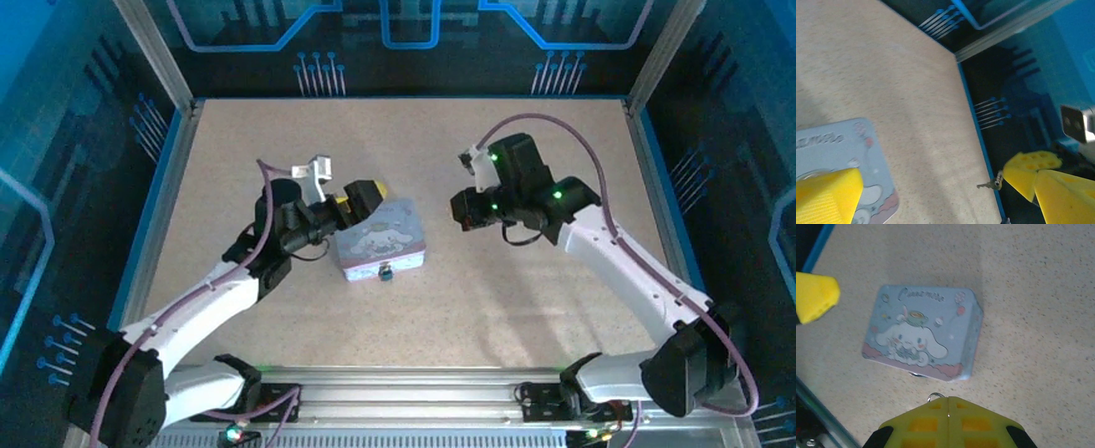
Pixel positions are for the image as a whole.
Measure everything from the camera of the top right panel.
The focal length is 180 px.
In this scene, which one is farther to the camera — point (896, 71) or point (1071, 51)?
point (1071, 51)

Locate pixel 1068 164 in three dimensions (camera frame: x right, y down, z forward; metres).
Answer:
(0.135, 0.058, 0.197)

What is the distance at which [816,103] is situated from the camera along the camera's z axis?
26.3 centimetres

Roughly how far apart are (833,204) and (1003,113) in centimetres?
74.7

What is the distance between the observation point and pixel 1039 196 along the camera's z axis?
0.090 m

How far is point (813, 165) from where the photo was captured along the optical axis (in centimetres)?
17.0

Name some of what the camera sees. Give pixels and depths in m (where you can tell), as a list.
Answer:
- tin (852, 145): 0.209 m
- key (990, 184)

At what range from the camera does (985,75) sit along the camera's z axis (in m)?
0.816

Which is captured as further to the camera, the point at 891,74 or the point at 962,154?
the point at 962,154

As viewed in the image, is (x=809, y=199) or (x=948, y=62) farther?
(x=948, y=62)

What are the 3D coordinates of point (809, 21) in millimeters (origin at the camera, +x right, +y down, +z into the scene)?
(-224, -148, 298)

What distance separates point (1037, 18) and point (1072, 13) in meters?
0.112

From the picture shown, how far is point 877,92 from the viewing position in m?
0.370

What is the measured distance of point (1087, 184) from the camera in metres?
0.073

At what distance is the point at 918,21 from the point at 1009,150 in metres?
0.591

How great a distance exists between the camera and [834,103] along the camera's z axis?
11.28 inches

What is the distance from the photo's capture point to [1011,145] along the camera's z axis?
73.1 centimetres

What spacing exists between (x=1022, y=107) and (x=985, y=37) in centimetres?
34.3
